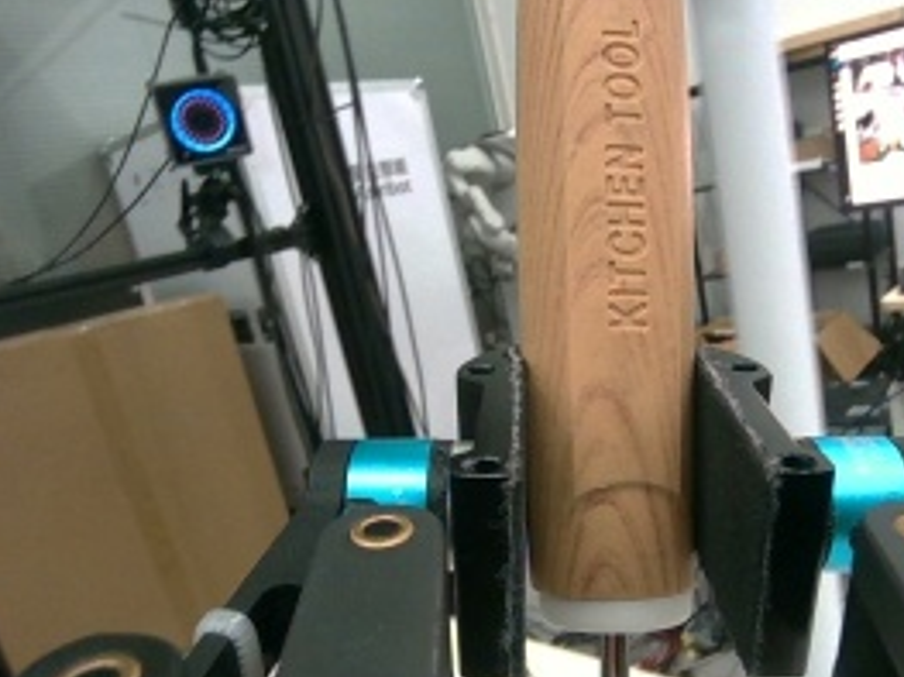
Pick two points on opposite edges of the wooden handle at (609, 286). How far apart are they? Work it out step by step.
True size ≈ 2.4 cm
Opposite edges: (520, 286), (692, 286)
Apparent size = 692 - 520 = 172 px
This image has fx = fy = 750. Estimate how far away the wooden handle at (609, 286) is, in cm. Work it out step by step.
Distance = focal length × true size / apparent size = 750 × 2.4 / 172 = 10.5 cm
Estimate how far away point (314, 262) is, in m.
1.47
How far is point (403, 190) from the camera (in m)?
2.47
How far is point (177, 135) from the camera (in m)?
1.17
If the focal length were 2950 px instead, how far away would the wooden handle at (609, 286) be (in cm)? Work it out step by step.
Distance = focal length × true size / apparent size = 2950 × 2.4 / 172 = 41.2 cm
